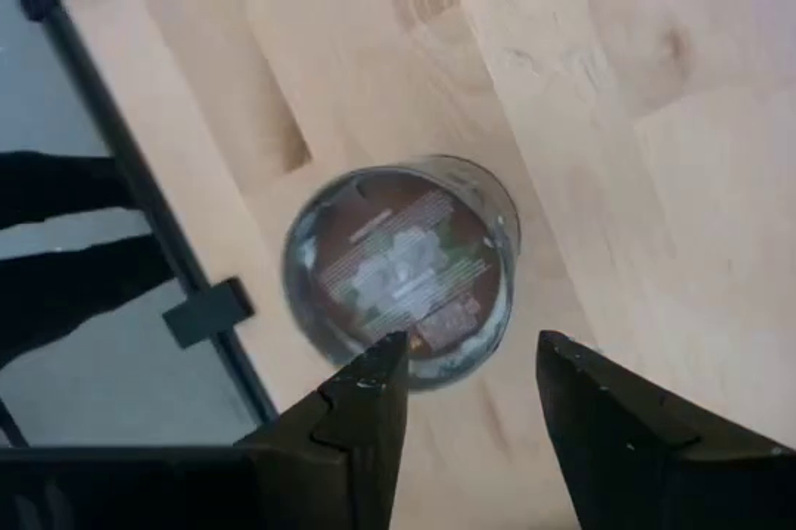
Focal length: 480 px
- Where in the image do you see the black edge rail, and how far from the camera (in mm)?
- (143, 192), 284 millimetres
